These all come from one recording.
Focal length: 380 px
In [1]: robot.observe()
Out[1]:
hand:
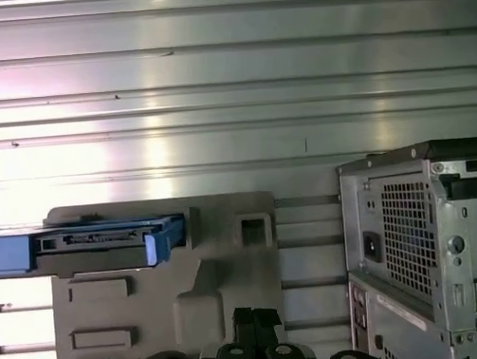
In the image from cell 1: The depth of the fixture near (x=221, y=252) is 36.0 cm.
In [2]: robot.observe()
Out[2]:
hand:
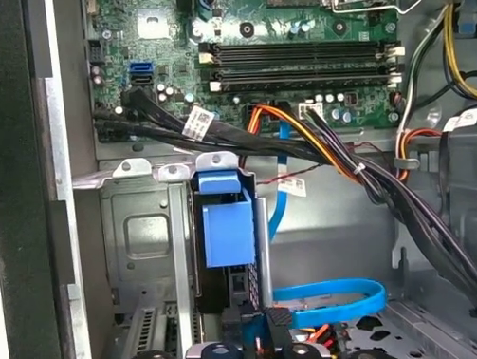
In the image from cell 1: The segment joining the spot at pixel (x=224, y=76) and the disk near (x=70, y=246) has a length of 23.2 cm.
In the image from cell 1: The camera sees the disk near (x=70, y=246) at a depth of 21.0 cm.
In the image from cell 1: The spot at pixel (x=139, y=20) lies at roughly 37.6 cm from the camera.
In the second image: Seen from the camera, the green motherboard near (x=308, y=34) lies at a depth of 29.9 cm.
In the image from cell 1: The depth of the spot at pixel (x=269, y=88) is 37.7 cm.
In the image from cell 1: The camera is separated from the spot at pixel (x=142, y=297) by 35.3 cm.
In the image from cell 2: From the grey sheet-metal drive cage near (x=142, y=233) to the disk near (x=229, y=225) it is 16.6 cm.
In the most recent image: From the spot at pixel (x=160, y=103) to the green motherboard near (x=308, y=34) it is 12.9 cm.
